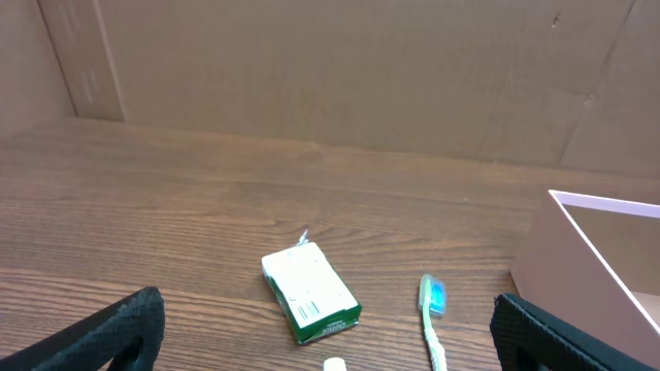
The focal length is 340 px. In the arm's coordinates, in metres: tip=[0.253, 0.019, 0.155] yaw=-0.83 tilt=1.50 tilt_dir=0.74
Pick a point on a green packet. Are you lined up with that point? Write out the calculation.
Green packet: pixel (322, 308)
Spot straight below the gripper: below the image
Error right in the image ~ 0.006 m
Error up in the image ~ 0.116 m
Image right, in the arm's axes = (cos(yaw), sin(yaw)) = (cos(-0.83), sin(-0.83)) = (0.675, -0.738)
Image up, in the arm's axes = (-sin(yaw), cos(yaw)) = (0.738, 0.675)
Move = error right * image right + error up * image up = 0.006 * (0.675, -0.738) + 0.116 * (0.738, 0.675) = (0.090, 0.074) m
Target = tip + move = (0.253, 0.019) + (0.090, 0.074) = (0.343, 0.093) m
Length of the move = sqrt(0.090**2 + 0.074**2) = 0.117 m
Lined up (within 0.02 m)? 0.117 >= 0.02, so no
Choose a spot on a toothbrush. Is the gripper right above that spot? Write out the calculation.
Toothbrush: pixel (431, 288)
Spot straight below the gripper: below the image
Error right in the image ~ 0.108 m
Error up in the image ~ 0.158 m
Image right, in the arm's axes = (cos(yaw), sin(yaw)) = (cos(-0.83), sin(-0.83)) = (0.675, -0.738)
Image up, in the arm's axes = (-sin(yaw), cos(yaw)) = (0.738, 0.675)
Move = error right * image right + error up * image up = 0.108 * (0.675, -0.738) + 0.158 * (0.738, 0.675) = (0.190, 0.027) m
Target = tip + move = (0.253, 0.019) + (0.190, 0.027) = (0.443, 0.046) m
Length of the move = sqrt(0.190**2 + 0.027**2) = 0.192 m
Lined up (within 0.02 m)? 0.192 >= 0.02, so no
